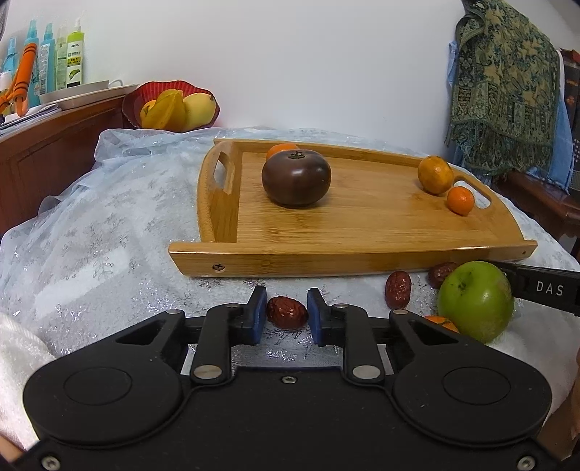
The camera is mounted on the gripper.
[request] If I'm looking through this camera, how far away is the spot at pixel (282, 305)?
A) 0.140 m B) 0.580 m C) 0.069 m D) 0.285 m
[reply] A
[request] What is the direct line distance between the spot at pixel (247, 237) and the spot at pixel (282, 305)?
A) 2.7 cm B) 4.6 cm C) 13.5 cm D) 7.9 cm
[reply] D
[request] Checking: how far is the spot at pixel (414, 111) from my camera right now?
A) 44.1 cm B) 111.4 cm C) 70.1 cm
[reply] C
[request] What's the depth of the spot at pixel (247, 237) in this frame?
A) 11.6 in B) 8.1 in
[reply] B
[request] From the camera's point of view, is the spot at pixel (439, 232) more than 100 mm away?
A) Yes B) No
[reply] A
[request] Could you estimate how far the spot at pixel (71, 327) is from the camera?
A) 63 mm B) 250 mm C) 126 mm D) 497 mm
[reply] C
